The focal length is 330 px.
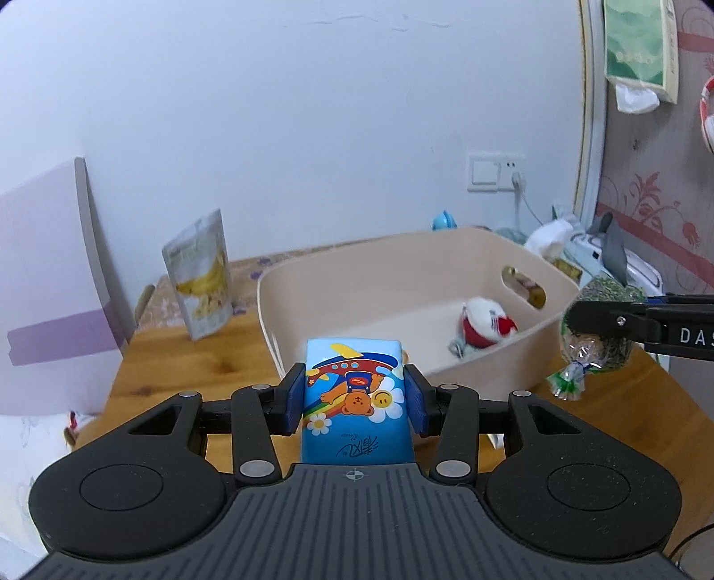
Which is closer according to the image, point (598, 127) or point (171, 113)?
point (171, 113)

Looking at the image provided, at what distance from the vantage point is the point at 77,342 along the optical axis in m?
0.496

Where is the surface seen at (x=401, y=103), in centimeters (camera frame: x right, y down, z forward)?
(8.8, -36.0, 55.9)

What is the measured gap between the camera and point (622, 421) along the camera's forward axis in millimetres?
257

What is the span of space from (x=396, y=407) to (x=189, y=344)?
0.383 m

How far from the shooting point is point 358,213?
0.652 metres

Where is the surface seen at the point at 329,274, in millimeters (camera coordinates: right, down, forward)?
(-29, -20, 370)

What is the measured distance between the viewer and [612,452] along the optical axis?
0.174ft

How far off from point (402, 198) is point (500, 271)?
0.323 m

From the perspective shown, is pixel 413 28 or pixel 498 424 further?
pixel 413 28

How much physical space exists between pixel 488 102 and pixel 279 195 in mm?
485

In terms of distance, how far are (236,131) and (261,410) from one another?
22.18 inches

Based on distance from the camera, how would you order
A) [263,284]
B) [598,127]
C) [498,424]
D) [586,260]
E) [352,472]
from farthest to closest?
1. [598,127]
2. [586,260]
3. [263,284]
4. [498,424]
5. [352,472]

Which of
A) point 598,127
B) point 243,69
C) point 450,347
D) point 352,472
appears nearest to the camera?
point 352,472

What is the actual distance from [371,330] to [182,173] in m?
0.441

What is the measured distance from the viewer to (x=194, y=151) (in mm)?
508

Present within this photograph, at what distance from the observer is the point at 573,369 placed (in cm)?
16.3

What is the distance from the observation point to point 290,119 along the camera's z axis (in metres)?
0.529

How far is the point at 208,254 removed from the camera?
16.17 inches

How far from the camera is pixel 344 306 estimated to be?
0.391 m

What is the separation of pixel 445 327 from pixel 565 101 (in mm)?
706

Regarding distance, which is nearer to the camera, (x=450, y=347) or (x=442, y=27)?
(x=450, y=347)

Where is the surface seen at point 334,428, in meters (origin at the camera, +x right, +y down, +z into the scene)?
(-0.008, 0.052, 0.120)
